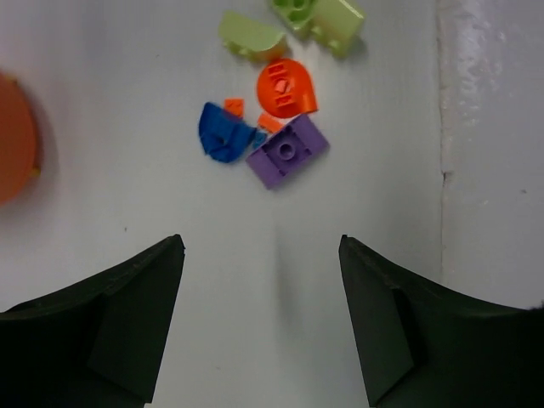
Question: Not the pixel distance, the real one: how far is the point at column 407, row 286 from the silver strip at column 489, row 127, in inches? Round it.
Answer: 8 in

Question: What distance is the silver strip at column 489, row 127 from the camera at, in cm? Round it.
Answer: 25 cm

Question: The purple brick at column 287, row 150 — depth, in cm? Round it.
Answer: 26 cm

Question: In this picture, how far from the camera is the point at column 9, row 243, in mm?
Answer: 350 mm

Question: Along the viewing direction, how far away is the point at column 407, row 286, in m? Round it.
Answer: 0.09 m

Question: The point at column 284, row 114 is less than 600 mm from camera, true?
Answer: Yes

